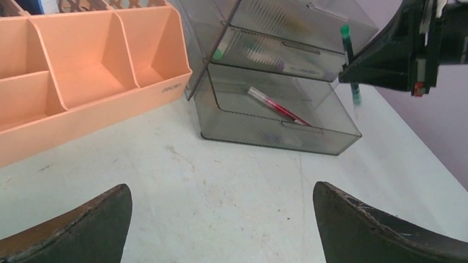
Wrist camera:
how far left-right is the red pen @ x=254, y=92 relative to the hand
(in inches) 2 in right.
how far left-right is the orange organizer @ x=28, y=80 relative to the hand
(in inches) 6 in left.
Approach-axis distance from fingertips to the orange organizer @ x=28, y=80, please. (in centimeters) Approx. 12 cm.
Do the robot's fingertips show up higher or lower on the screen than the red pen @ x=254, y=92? Lower.
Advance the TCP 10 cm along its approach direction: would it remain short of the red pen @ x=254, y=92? Yes.
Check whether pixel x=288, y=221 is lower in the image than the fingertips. Yes.
